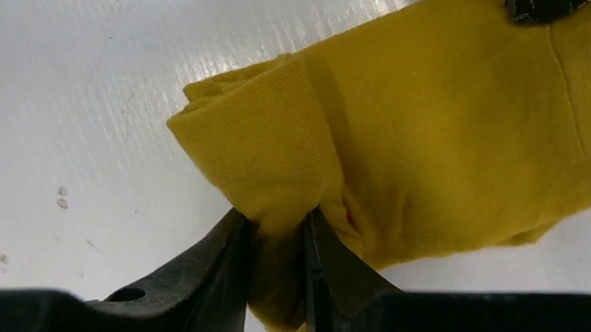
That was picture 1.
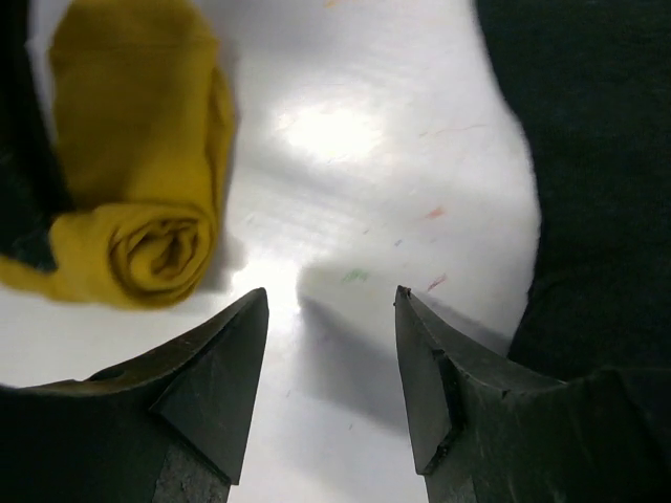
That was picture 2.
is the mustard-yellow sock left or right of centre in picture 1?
right
